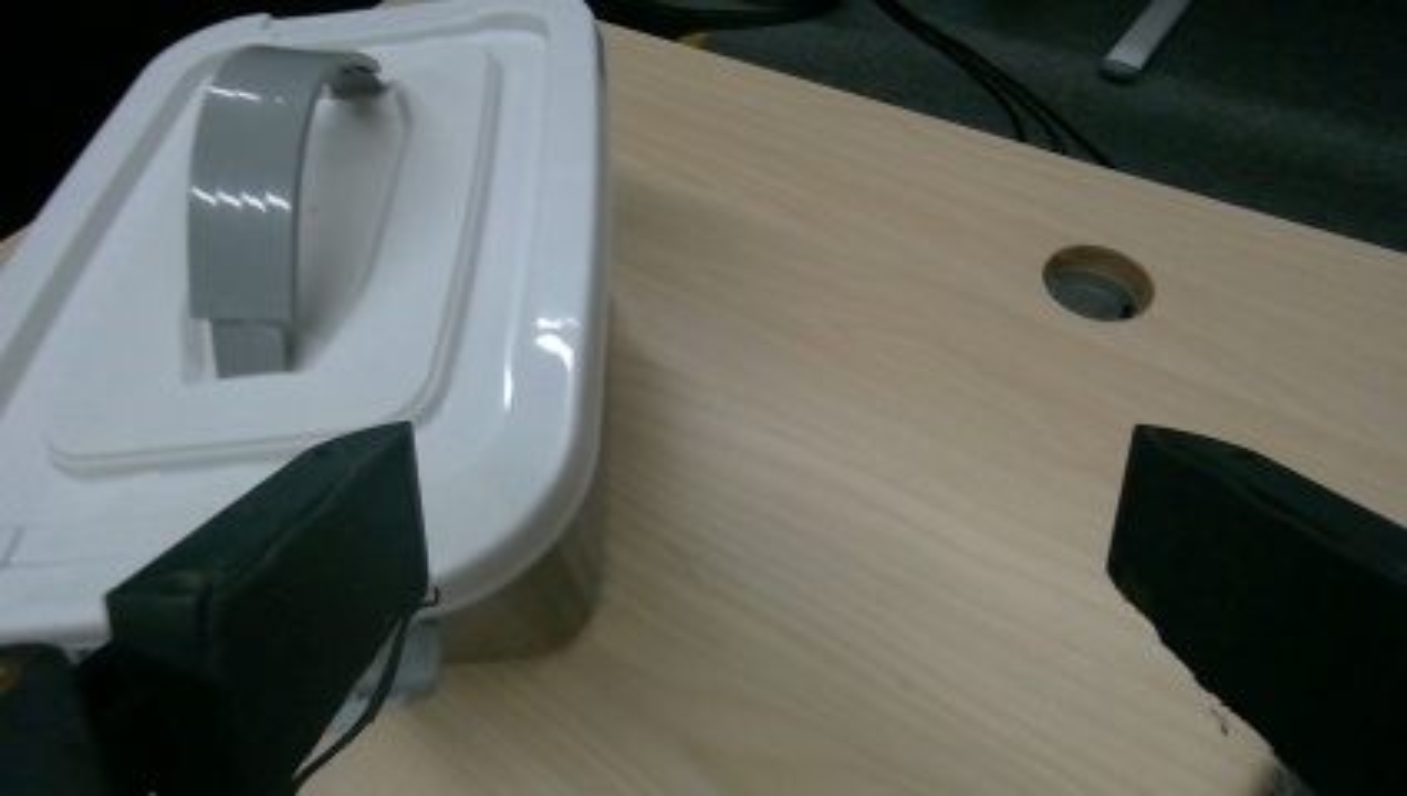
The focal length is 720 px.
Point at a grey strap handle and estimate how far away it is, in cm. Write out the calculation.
Position in the image: (270, 77)
Edge pixels: (212, 334), (306, 50)
Apparent size = √((306 − 212)² + (334 − 50)²) = 299 px
True size ≈ 8.1 cm
Depth = focal length × true size / apparent size = 720 × 8.1 / 299 = 19.5 cm
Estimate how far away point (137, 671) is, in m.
0.06
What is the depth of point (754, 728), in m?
0.24
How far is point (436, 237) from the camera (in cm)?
20.1
